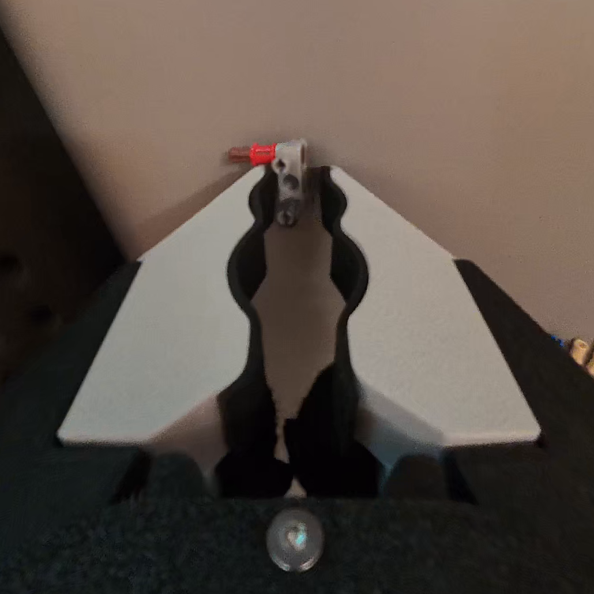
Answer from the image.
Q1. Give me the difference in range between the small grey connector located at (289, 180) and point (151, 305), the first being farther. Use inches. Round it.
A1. 2 inches

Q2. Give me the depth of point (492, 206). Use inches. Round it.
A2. 6 inches

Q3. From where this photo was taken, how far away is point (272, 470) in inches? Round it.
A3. 9 inches

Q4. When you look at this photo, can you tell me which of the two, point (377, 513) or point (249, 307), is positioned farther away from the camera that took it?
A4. point (249, 307)

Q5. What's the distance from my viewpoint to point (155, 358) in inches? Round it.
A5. 3 inches

